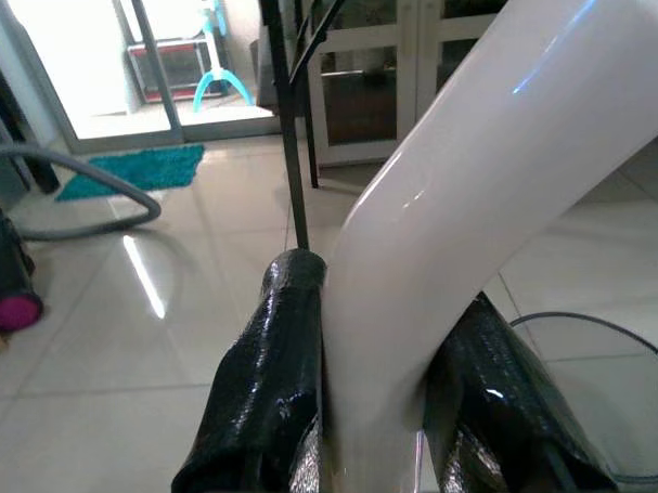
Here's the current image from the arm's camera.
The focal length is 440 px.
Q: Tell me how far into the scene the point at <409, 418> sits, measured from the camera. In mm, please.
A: approximately 75 millimeters
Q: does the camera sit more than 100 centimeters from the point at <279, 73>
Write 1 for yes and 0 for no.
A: 0
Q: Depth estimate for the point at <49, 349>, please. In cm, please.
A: approximately 92.9 centimeters
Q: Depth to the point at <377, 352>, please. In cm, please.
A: approximately 6.4 centimeters
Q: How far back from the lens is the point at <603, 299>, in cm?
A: approximately 83.9 centimeters
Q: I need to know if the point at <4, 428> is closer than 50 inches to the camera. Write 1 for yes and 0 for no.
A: 1
